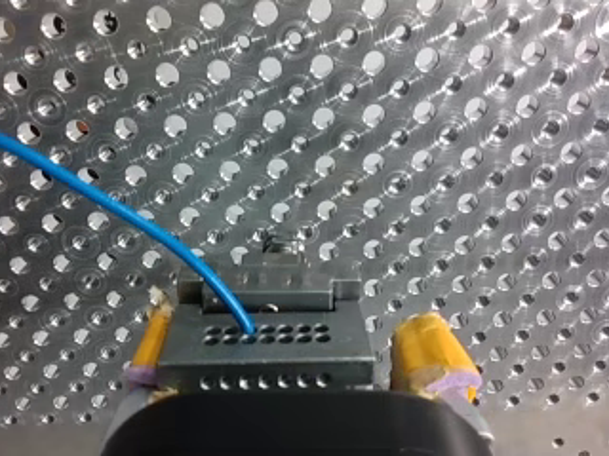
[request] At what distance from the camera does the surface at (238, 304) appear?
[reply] Its depth is about 12.5 centimeters.
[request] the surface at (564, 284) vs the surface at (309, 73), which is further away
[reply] Farther: the surface at (564, 284)
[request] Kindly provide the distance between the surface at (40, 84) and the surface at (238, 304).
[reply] Close to 15.1 centimeters.
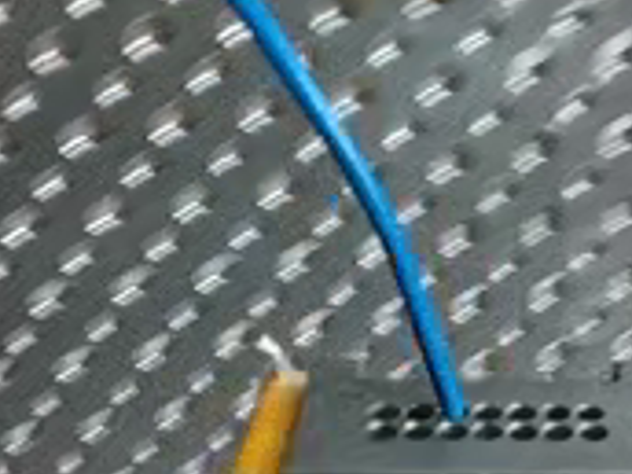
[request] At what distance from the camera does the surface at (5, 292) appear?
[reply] Its depth is about 28.1 centimeters.
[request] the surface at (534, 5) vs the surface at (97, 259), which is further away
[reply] Farther: the surface at (97, 259)
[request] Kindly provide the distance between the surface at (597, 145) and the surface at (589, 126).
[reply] Close to 0.5 centimeters.
